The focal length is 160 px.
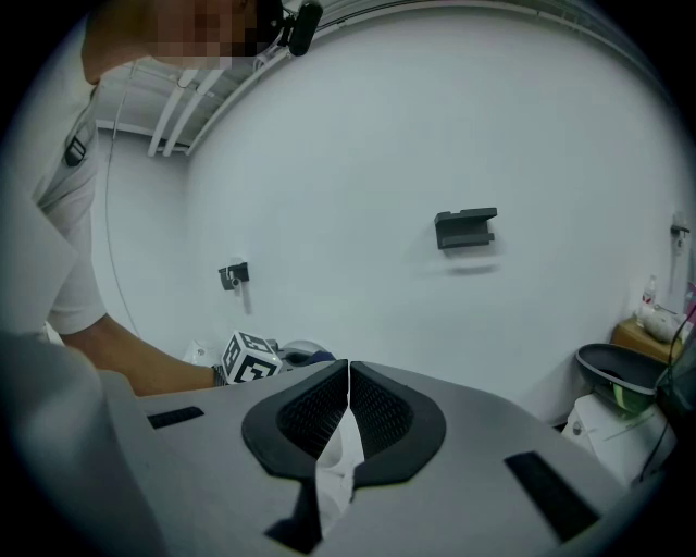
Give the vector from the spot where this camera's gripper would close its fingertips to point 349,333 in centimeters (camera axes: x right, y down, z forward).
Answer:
(-0.2, 16.3, 54.8)

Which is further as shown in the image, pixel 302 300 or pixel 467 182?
pixel 302 300

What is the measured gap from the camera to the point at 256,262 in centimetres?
80.7

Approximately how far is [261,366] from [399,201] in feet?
1.889

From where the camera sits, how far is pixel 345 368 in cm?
9.7

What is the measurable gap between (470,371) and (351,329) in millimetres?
493

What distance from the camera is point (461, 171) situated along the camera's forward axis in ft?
1.368

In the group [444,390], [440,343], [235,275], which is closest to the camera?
[444,390]

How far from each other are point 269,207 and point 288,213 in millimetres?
146

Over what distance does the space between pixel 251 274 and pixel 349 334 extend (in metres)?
0.633

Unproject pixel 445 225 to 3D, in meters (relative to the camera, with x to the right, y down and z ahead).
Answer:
(0.288, -0.170, 0.454)

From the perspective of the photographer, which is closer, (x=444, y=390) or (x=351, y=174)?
(x=444, y=390)

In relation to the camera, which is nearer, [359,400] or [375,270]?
[359,400]

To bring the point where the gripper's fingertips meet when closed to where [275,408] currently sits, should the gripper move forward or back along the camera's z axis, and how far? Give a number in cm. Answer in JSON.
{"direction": "back", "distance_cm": 5.6}

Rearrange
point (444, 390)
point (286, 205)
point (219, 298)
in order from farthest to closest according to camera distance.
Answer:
point (219, 298) → point (286, 205) → point (444, 390)

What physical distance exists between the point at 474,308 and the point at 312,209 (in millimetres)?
708

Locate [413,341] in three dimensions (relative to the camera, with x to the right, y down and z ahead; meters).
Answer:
(0.226, 0.220, 0.561)

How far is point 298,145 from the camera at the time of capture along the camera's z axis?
616mm

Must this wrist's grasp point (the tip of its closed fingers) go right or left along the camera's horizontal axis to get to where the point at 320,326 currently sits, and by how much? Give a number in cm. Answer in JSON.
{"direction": "left", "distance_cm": 13.3}

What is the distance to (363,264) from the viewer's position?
59.1cm

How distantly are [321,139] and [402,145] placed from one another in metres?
0.352

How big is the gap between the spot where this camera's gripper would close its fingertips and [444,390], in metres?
0.067

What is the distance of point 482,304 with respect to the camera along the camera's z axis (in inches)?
17.96

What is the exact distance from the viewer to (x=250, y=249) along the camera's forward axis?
813mm

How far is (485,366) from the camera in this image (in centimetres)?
46.8

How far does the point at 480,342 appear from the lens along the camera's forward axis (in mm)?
470

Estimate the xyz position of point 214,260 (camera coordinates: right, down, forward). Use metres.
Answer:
(-0.999, -0.148, 0.989)
